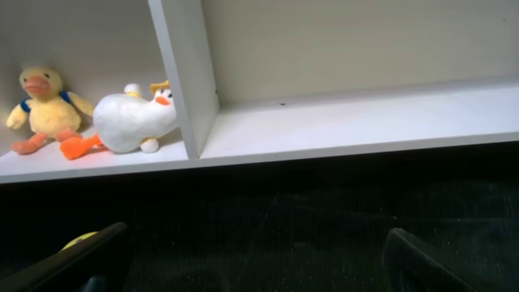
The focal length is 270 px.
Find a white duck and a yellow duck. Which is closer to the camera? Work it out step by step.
White duck: pixel (134, 121), depth ≈ 31.8 cm
Yellow duck: pixel (54, 118), depth ≈ 39.9 cm
Depths: 31.8 < 39.9
Answer: white duck
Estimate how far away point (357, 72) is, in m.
0.440
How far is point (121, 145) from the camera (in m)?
0.333
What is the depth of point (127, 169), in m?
0.324
